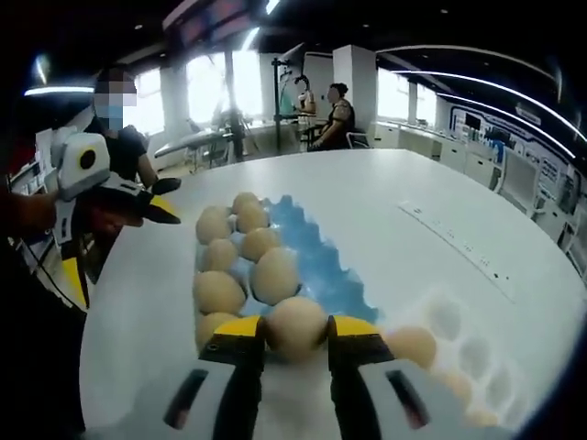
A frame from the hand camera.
Operator: Tell me how far into the scene the egg near (295,326) sits, measured from the camera.
A) 0.2 metres B) 0.1 metres
Robot: B
Operator: Along the viewing direction, how far away is the point at (195,87)?
A) 2.9 metres B) 1.8 metres C) 1.1 metres
Robot: A
Operator: How far apart are the egg near (295,326) and the point at (239,262) in real space, point to point? No need to be exact.
Robot: 0.1 metres
Operator: Could you estimate how far the point at (161,87) is from the camera?
A) 2.5 metres B) 5.0 metres C) 9.8 metres D) 1.3 metres
Robot: A
